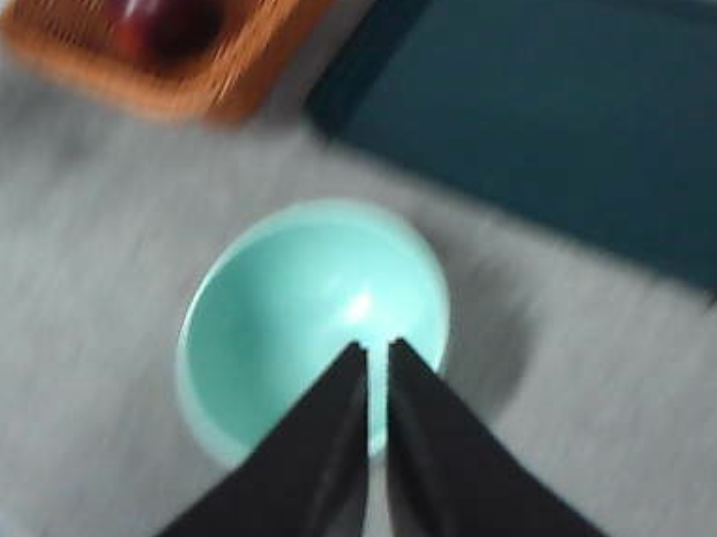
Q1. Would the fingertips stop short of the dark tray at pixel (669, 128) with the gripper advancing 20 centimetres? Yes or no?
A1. Yes

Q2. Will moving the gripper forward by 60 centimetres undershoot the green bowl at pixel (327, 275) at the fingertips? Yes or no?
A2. No

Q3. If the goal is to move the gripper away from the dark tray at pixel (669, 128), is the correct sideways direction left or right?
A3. Left

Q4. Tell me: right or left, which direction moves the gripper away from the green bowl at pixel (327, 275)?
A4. Right

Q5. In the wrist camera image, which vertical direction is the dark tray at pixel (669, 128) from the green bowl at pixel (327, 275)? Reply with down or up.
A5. Up

